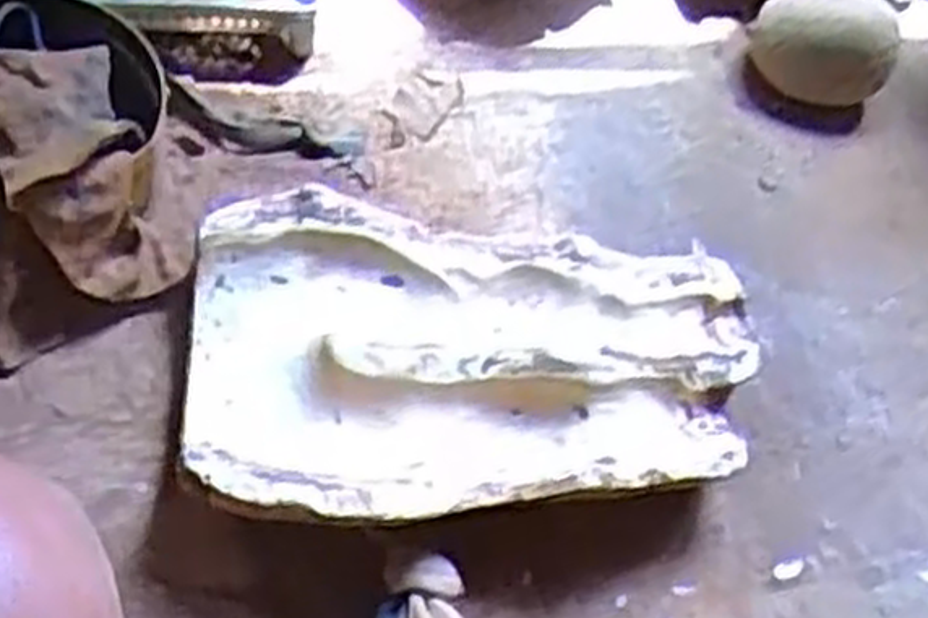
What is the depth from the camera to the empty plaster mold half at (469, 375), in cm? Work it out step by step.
Opposite edges: (190, 313), (755, 372)
Physical size parallel to the image plane ≈ 35.9 cm
Size in the image = √((755 - 190)² + (372 - 313)²) = 568 px
Focal length ≈ 1270 px
Distance from the camera = focal length × physical size / size in the image = 1270 × 35.9 / 568 = 80.3 cm
